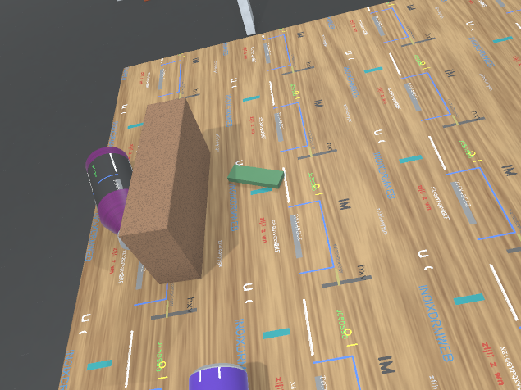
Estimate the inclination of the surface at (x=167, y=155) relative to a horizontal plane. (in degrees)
0

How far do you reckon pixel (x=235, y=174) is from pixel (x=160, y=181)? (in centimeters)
13.7

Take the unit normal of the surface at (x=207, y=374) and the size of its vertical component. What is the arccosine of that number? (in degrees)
3

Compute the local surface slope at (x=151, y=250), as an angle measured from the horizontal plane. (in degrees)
90

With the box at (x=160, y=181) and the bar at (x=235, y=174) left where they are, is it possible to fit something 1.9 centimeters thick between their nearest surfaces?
yes

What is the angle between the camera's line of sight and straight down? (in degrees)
41

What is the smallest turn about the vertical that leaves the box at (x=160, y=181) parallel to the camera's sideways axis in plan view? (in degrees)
89

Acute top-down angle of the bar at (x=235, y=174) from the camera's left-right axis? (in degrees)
21

